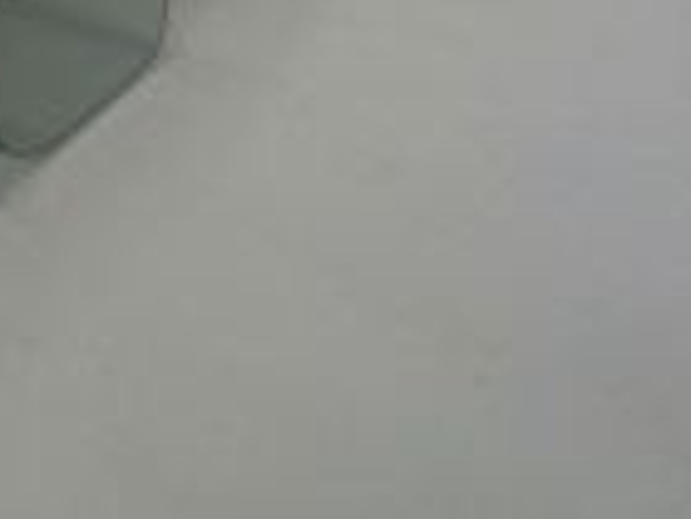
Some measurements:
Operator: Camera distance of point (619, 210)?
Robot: Depth: 8.5in.
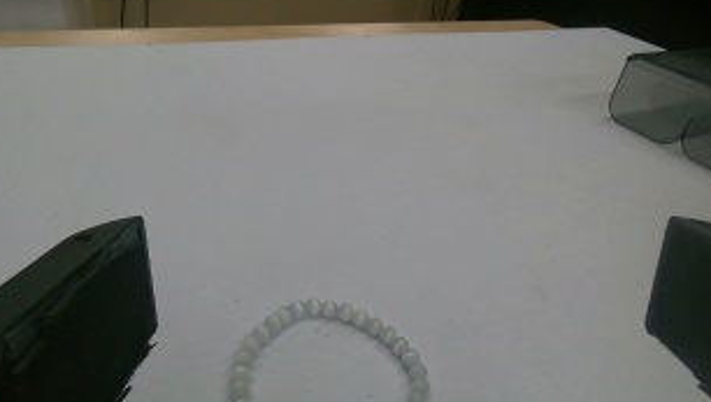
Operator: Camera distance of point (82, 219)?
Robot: Depth: 7.8in.
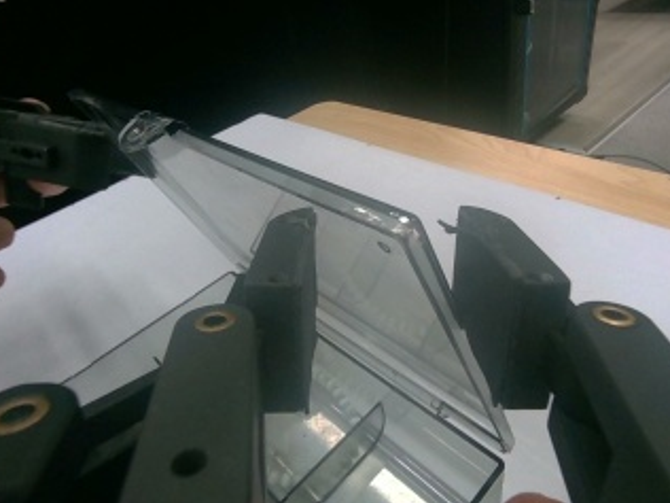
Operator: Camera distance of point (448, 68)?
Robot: Depth: 52.6in.
